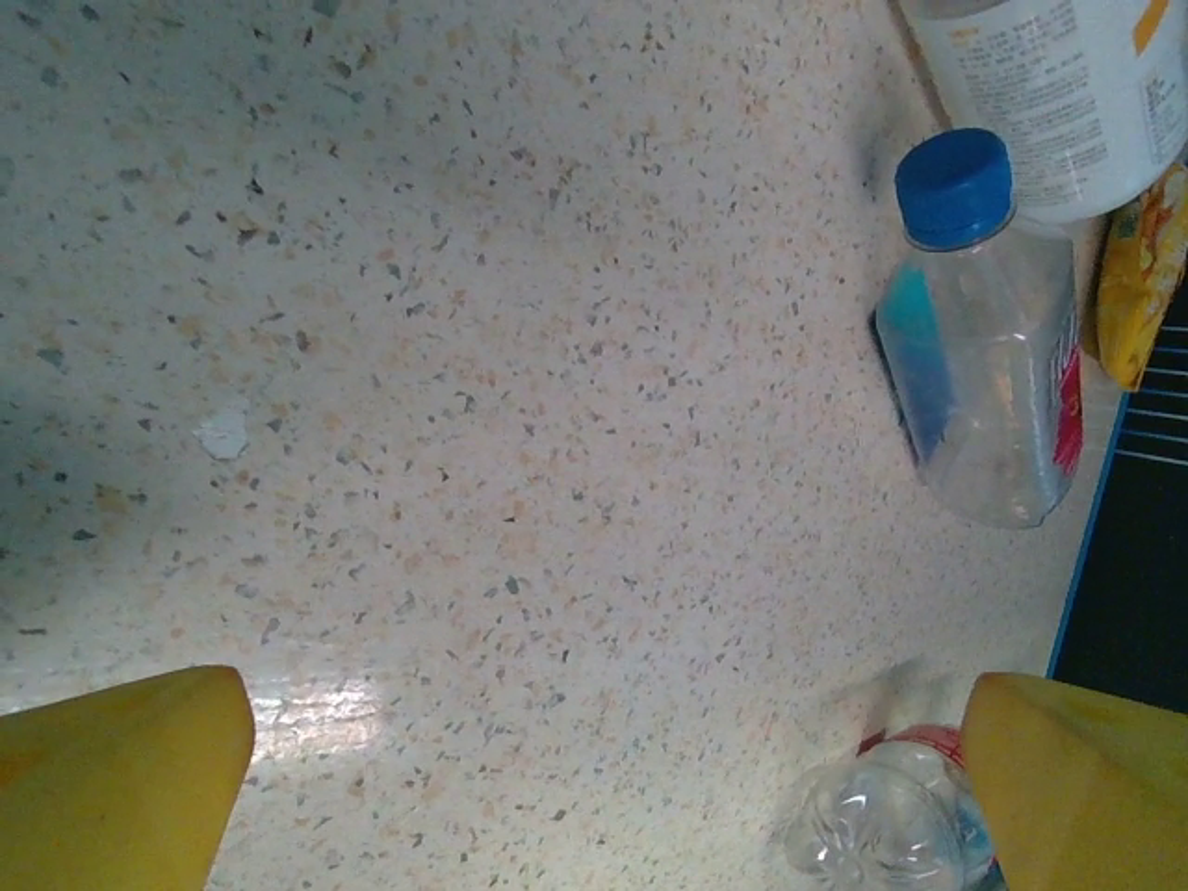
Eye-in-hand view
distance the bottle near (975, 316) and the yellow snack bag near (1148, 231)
Roughly 28.7 cm.
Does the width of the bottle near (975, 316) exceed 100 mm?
no
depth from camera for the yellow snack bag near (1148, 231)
Its depth is about 41.2 cm.
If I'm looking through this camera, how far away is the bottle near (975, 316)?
It's about 22.4 cm away.
